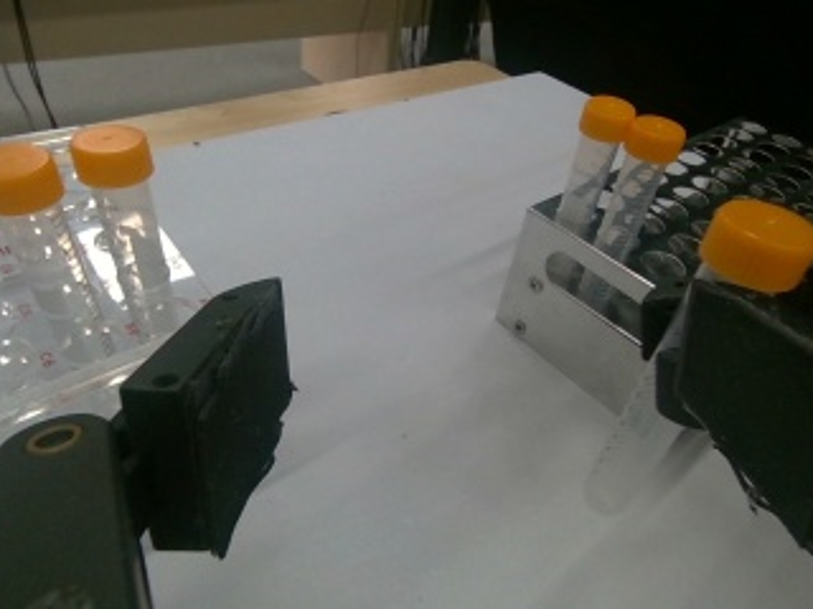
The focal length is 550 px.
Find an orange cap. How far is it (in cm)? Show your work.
Pixel: (760, 242)
Edge pixels: (711, 222), (806, 269)
Span in pixels = √((806 − 711)² + (269 − 222)²) = 106 px
Actual span ≈ 2.1 cm
Depth = focal length × actual span / span in pixels = 550 × 2.1 / 106 = 10.9 cm
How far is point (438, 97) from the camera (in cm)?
52.5
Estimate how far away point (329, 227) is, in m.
0.35
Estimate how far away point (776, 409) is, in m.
0.08
